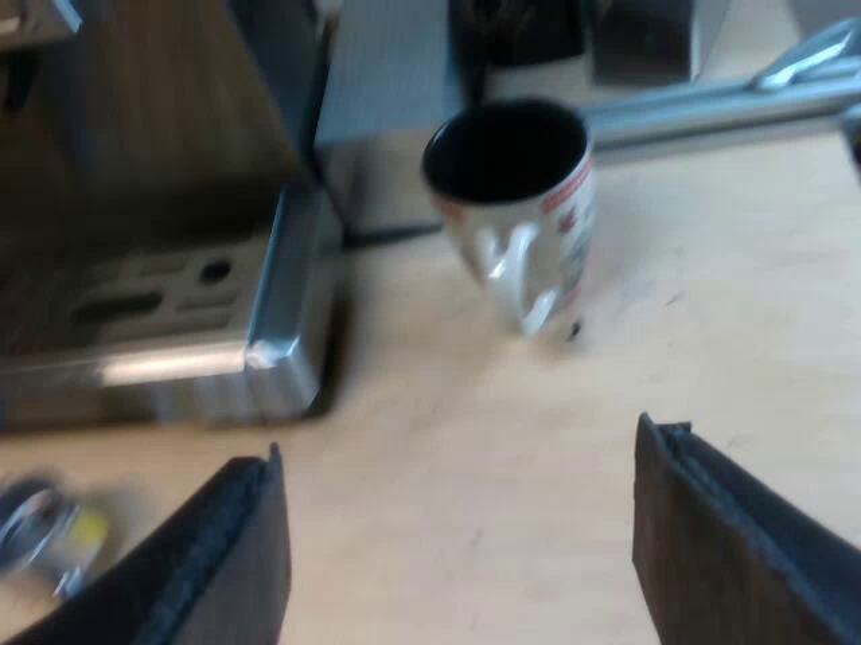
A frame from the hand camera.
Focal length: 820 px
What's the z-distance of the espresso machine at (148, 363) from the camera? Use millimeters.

Roughly 425 millimeters

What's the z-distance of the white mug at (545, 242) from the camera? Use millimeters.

Roughly 395 millimeters

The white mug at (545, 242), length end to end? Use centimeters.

Roughly 11.3 centimeters

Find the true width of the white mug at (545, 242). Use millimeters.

Roughly 75 millimeters

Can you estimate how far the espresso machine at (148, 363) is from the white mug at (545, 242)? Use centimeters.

Roughly 21.1 centimeters

